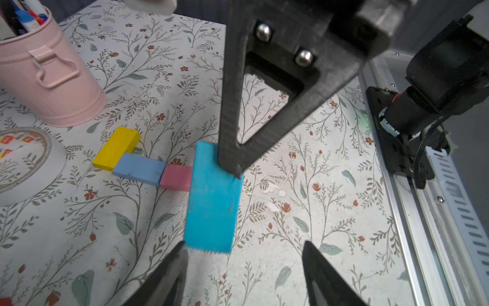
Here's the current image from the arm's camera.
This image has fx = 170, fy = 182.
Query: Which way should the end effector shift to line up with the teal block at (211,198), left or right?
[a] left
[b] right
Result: a
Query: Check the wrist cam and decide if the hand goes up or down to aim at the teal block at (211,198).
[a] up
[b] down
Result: a
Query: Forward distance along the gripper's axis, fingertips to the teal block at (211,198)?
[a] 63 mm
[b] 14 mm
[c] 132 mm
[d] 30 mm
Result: b
